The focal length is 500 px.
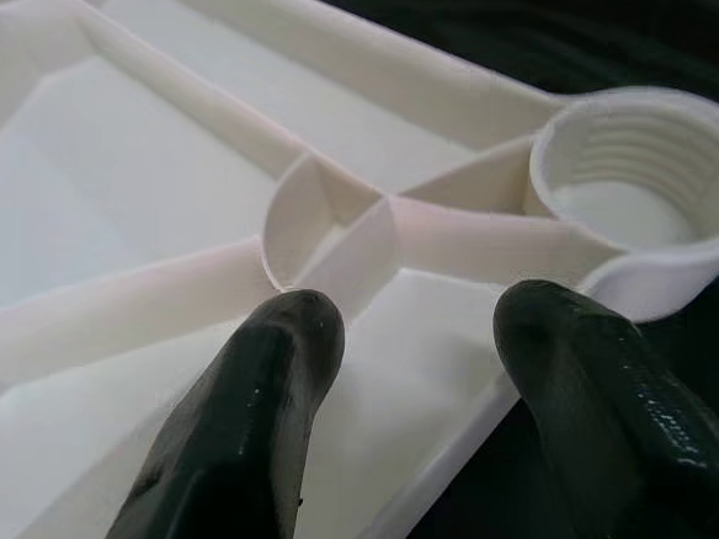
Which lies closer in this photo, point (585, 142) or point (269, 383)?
point (269, 383)

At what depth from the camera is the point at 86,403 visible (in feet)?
0.49

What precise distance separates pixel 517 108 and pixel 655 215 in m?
0.05

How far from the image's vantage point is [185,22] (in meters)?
0.26

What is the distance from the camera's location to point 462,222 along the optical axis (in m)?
0.14

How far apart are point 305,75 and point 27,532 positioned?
18.4 centimetres

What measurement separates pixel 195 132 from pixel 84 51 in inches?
3.99

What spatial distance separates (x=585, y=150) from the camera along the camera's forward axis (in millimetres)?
149

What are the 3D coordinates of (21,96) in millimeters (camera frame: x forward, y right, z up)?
(250, -166, 85)

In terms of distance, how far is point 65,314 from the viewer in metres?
0.15

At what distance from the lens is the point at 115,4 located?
27.8cm

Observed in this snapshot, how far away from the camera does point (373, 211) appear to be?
142mm

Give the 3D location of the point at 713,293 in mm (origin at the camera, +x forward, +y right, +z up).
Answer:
(130, 95, -7)

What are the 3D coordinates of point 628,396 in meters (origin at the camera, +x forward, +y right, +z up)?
(0.060, 0.033, -0.016)

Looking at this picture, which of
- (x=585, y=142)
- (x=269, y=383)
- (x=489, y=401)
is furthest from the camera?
(x=585, y=142)

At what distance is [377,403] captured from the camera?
0.403 ft

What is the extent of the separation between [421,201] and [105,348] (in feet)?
0.34

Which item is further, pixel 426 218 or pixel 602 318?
pixel 426 218

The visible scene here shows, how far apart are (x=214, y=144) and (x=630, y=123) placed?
0.494 feet

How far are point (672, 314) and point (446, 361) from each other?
62 mm

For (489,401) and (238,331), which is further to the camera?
(489,401)

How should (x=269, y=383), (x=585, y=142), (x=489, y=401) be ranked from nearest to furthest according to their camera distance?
(x=269, y=383)
(x=489, y=401)
(x=585, y=142)

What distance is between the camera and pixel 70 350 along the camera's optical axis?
153 millimetres
